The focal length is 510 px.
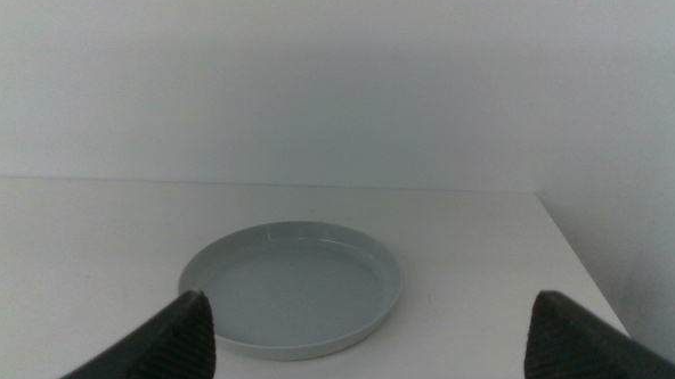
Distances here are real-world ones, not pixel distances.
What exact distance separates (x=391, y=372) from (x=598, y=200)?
42.6cm

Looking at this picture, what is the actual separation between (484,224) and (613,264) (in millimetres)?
237

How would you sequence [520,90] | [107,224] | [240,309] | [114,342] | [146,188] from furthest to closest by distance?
1. [146,188]
2. [520,90]
3. [107,224]
4. [240,309]
5. [114,342]

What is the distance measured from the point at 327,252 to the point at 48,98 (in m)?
0.40

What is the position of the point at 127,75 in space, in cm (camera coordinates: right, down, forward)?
(-24.8, -13.4, 61.1)

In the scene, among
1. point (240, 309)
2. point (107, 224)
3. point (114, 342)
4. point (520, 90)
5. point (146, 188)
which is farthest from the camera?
point (146, 188)

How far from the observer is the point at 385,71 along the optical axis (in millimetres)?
597

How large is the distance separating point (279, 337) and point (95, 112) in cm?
40.5

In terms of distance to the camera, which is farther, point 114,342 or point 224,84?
point 224,84

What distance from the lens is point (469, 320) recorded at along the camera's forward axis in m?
0.42

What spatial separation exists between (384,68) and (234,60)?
0.572ft

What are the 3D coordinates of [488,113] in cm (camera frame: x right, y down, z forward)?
(17.9, -9.0, 61.2)

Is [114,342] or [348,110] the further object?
[348,110]

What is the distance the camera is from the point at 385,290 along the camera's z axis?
0.44 metres

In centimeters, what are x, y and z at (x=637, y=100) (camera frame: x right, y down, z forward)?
(34.6, -10.2, 59.8)

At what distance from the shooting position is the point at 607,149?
62.4 centimetres

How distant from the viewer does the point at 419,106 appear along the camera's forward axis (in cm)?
61.2

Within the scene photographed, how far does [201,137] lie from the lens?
0.64 m

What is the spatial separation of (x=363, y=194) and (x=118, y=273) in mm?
300

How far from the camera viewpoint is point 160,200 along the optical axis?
61.2cm

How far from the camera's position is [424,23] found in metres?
0.57

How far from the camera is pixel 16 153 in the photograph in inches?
25.86
